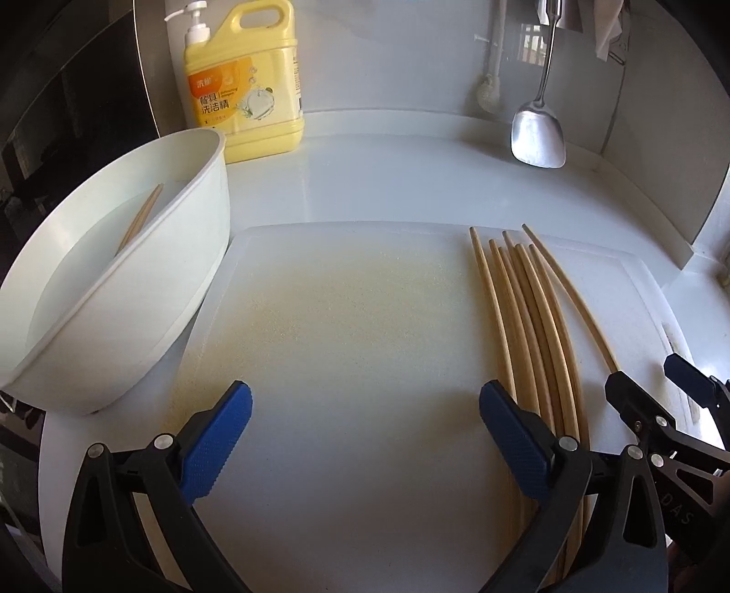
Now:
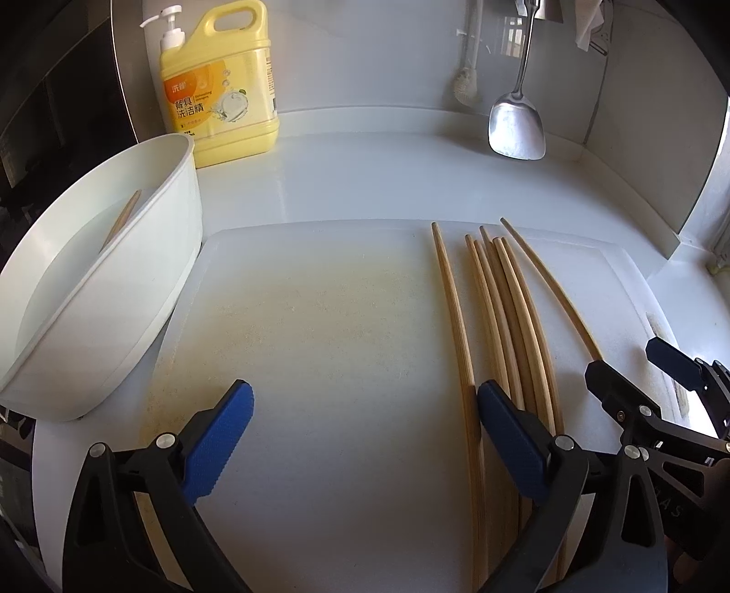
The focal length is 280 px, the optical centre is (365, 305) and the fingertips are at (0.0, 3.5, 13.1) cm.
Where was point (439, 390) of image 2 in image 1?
[470, 390]
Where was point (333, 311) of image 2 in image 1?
[369, 310]
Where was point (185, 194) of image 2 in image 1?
[216, 188]
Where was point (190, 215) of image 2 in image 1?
[220, 210]
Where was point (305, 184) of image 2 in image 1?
[332, 184]
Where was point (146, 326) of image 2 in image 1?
[173, 320]
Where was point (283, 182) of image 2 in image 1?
[310, 182]
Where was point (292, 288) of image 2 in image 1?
[326, 286]
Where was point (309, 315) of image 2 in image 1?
[343, 313]
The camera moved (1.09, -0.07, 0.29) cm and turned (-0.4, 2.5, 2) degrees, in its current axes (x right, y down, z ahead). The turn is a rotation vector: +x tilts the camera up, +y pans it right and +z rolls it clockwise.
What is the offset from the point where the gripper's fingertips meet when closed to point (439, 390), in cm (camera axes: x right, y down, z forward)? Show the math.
In image 1: (470, 390)
Lens distortion: too large to triangulate
Depth: about 11.7 cm
Right of the camera: about 3.3 cm
Down from the camera: about 3.7 cm
Offset = (right, down, depth) - fingertips = (3.3, 3.7, 11.7) - (0.0, 3.5, 13.1) = (3.3, 0.2, -1.4) cm
Between the fingers? maybe
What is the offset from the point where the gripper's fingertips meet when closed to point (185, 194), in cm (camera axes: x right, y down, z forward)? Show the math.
In image 1: (216, 188)
Lens distortion: too large to triangulate
Depth: about 13.5 cm
Right of the camera: about -11.0 cm
Down from the camera: about -6.8 cm
Offset = (right, down, depth) - fingertips = (-11.0, -6.8, 13.5) - (0.0, 3.5, 13.1) = (-11.0, -10.3, 0.4) cm
Between the fingers? no
